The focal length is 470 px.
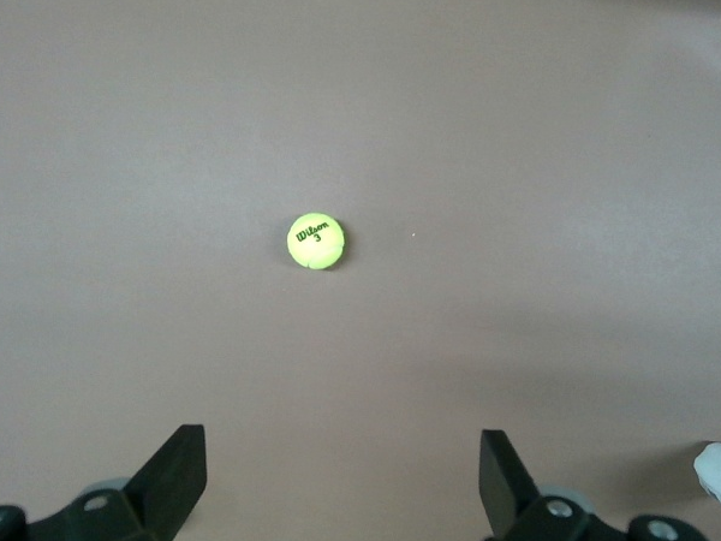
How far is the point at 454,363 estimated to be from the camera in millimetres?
608

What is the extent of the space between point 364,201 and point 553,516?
527mm

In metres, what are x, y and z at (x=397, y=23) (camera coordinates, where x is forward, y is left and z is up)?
(0.596, -0.047, 0.315)

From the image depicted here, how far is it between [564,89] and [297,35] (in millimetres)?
348

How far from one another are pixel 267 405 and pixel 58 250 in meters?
0.35

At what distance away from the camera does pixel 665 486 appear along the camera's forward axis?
0.60 metres

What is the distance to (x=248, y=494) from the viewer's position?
632 millimetres

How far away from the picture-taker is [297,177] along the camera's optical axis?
0.61m

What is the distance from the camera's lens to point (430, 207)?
602 mm

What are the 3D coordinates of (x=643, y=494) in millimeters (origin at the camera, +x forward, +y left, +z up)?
(600, -377, -299)

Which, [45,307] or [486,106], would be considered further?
[45,307]

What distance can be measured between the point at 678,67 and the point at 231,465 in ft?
2.56

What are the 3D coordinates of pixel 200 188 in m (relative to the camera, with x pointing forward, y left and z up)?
(0.619, 0.211, 0.108)

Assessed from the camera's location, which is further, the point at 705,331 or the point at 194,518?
the point at 194,518

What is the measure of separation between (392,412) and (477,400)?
0.11m

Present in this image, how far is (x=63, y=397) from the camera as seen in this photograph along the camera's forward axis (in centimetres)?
64.2

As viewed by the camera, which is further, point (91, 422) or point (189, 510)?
point (91, 422)

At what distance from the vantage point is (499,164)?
595 millimetres

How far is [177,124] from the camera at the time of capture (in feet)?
2.03

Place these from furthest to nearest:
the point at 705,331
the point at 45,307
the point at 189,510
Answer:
the point at 45,307
the point at 705,331
the point at 189,510

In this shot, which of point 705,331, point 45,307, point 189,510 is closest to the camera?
point 189,510

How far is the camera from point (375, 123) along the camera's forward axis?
602 millimetres

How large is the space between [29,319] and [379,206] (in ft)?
1.64
